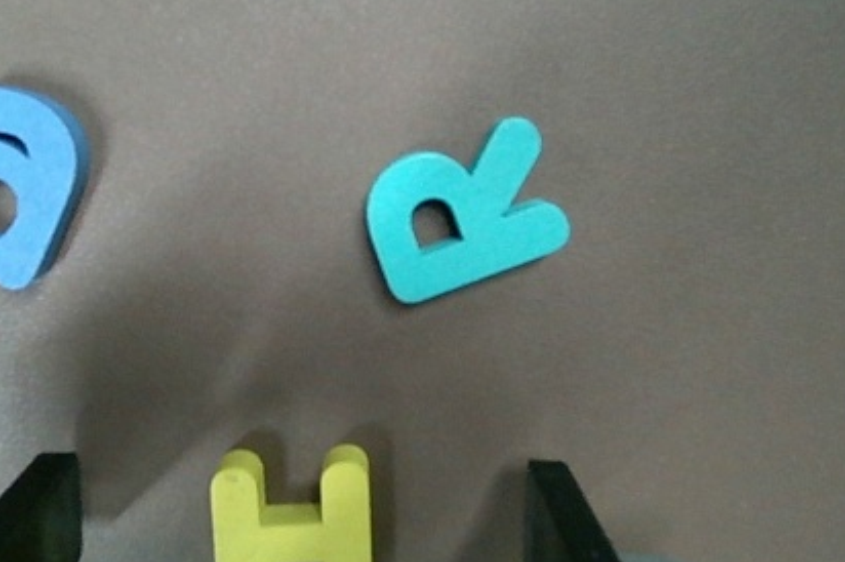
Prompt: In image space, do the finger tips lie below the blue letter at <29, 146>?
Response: yes

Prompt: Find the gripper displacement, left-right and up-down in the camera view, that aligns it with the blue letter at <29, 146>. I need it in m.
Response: 0.045 m left / 0.074 m up

